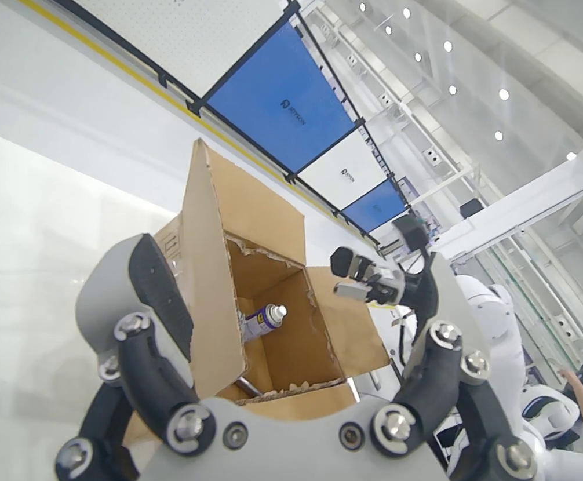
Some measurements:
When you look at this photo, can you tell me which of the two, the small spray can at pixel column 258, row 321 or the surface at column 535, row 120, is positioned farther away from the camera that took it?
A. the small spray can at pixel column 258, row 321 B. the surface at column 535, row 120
B. the surface at column 535, row 120
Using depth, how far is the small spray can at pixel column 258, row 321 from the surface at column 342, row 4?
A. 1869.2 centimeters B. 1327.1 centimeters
B. 1327.1 centimeters
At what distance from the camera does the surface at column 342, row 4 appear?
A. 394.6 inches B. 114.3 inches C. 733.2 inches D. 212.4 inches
A. 394.6 inches
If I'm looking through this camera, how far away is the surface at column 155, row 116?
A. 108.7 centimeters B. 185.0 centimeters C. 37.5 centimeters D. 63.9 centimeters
B. 185.0 centimeters
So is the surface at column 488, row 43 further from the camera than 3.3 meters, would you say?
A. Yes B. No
A. Yes
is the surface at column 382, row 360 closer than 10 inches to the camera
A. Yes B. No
B. No
